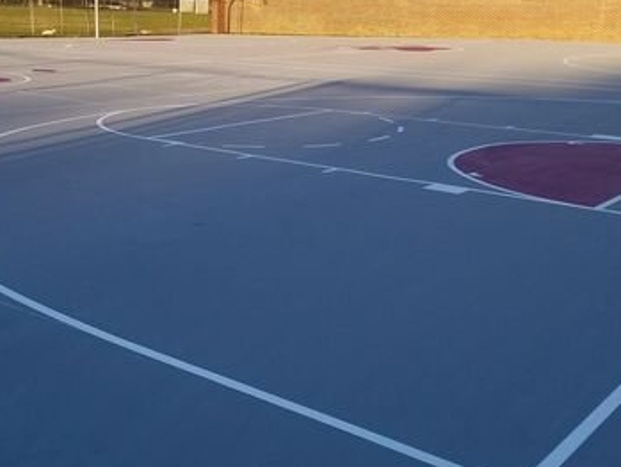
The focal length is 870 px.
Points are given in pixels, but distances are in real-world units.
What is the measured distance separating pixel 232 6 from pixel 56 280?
43426 millimetres

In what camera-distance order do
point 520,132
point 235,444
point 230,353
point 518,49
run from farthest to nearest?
1. point 518,49
2. point 520,132
3. point 230,353
4. point 235,444

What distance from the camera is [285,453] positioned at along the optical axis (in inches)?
161

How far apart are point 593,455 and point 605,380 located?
0.95 meters

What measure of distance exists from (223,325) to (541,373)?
1.95 metres

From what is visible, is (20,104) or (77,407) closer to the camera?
(77,407)

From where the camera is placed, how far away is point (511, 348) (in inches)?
218

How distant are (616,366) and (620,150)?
26.9 feet

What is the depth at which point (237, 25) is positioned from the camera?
47.9m

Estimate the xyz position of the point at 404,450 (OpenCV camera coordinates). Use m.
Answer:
(0.43, 1.00, 4.20)

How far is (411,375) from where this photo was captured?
504cm

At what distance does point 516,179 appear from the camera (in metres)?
10.7

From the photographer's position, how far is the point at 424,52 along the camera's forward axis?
106 feet

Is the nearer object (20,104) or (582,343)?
(582,343)

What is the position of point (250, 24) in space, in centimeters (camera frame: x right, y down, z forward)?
(-334, -1154, 4751)

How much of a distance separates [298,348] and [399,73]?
63.8 feet

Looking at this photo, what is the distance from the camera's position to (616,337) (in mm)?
5805

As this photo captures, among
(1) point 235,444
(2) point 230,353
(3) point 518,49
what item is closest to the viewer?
(1) point 235,444

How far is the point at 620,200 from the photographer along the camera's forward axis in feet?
32.0

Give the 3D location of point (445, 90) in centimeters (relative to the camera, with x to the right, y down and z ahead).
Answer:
(310, -331, 2034)

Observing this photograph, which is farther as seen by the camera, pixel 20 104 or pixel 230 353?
pixel 20 104

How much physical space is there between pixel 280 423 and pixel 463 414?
95 cm

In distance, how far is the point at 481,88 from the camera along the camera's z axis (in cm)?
2075
